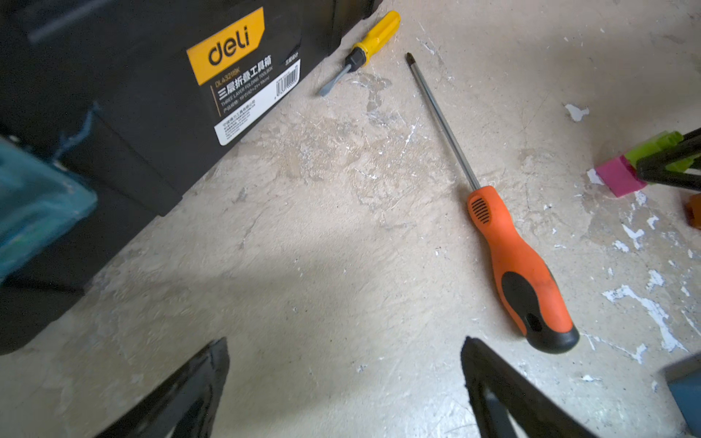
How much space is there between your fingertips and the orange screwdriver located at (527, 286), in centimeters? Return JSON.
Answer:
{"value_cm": 12.9}
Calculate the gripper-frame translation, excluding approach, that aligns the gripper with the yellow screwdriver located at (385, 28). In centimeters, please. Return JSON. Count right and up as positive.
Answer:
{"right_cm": 3.6, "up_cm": 13.1}
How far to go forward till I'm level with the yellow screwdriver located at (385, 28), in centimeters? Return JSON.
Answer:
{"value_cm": 22.3}
